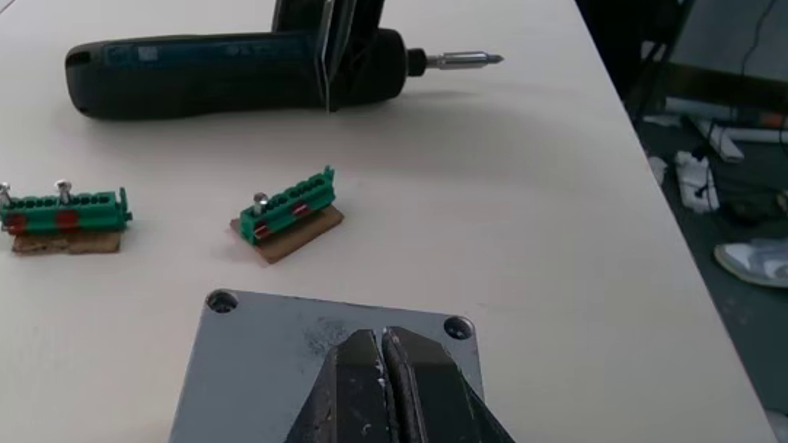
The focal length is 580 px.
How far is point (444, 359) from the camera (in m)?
0.077
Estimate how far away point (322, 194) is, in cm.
24.7
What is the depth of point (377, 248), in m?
0.252
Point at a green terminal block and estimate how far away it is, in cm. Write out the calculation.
Position in the image: (271, 214)
Edge pixels: (241, 227), (332, 182)
Span in pixels = √((332 - 241)² + (227 - 182)²) = 102 px
Actual span ≈ 4.4 cm
Distance from the camera = focal length · actual span / span in pixels = 580 · 4.4 / 102 = 25.0 cm
